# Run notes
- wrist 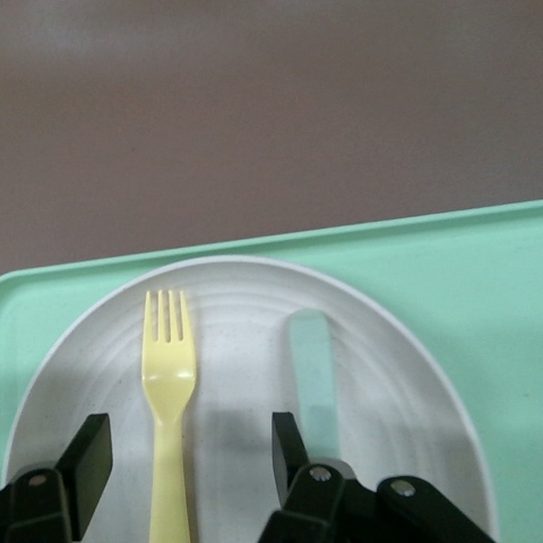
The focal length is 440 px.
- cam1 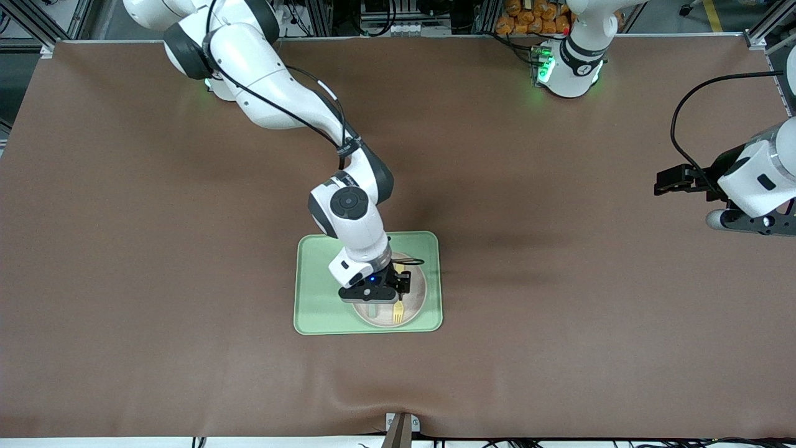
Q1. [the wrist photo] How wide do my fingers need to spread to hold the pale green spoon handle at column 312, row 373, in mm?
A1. 16

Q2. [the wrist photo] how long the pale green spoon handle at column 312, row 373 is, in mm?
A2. 61

